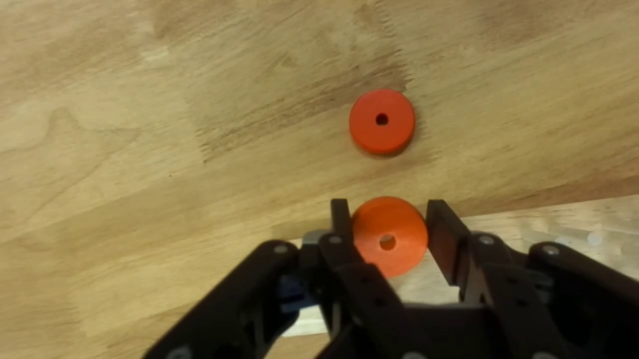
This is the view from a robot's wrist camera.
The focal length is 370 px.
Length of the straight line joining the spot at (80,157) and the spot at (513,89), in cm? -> 27.0 cm
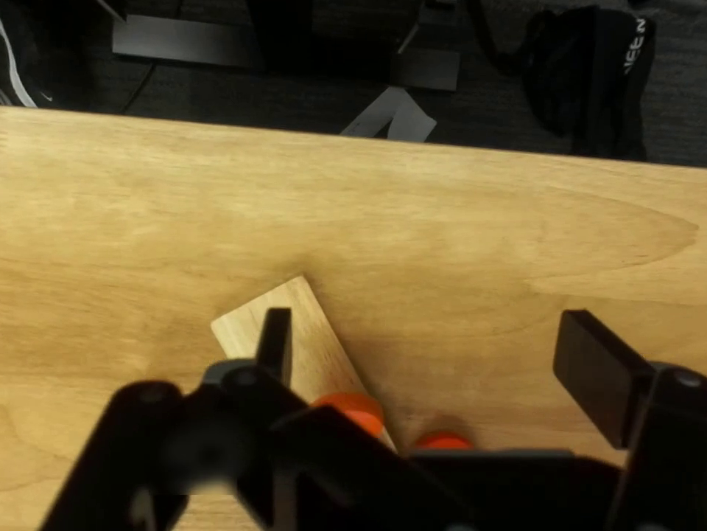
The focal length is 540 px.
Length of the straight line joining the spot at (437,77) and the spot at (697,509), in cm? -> 97.1 cm
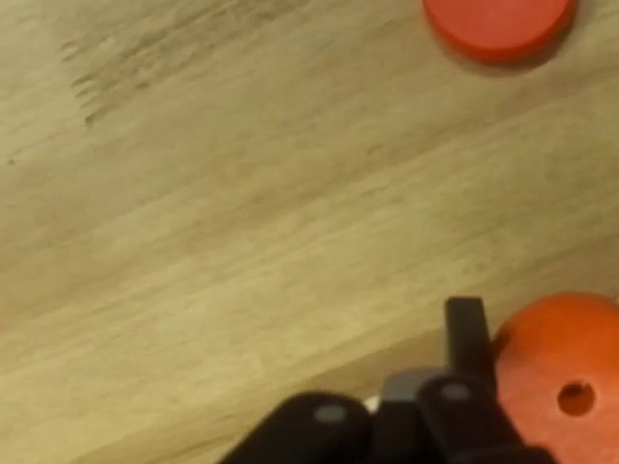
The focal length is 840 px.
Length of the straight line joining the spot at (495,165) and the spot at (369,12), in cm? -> 5.0 cm
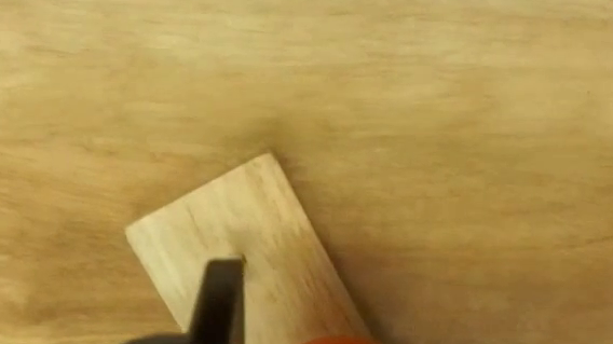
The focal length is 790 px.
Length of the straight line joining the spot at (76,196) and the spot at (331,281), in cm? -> 8.9 cm
